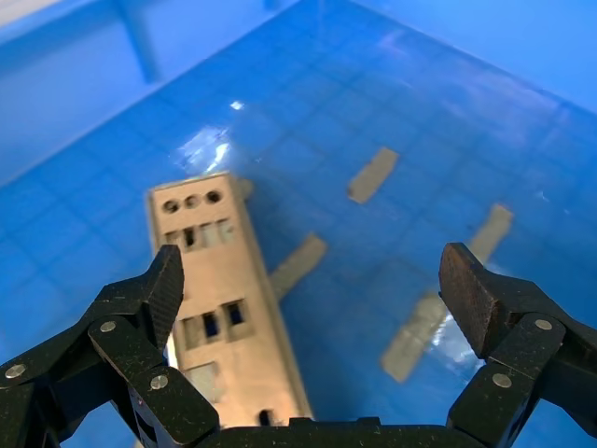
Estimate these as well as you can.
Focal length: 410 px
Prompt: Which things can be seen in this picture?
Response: A long tan panel with round and rectangular holes, several strips of tape, and two black gripper fingers are in view.

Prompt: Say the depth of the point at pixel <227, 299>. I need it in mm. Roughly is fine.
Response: It's roughly 182 millimetres from the lens.

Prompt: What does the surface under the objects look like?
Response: It is a shiny blue surface with a faint grid of lines and strips of tape on it.

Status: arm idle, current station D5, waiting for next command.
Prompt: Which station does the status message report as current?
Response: Station D5

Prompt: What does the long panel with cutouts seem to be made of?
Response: Wood or a wood-like board

